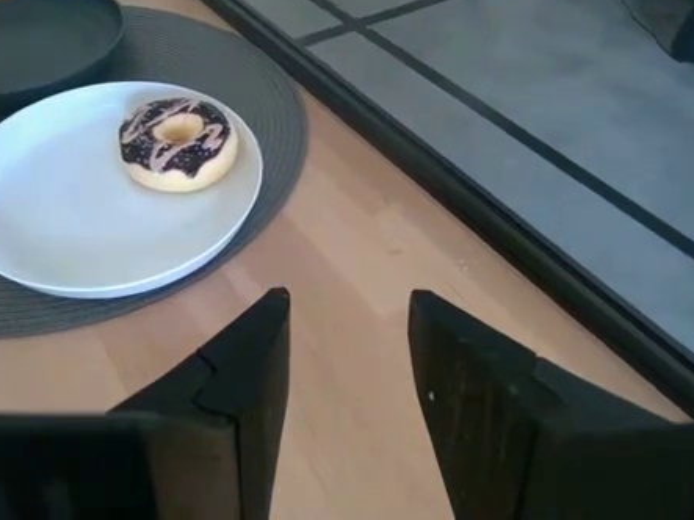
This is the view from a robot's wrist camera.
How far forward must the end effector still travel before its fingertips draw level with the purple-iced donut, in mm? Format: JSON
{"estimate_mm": 251}
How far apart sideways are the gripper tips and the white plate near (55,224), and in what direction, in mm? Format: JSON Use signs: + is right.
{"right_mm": -173}
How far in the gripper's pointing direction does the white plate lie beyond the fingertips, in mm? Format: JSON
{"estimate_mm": 210}
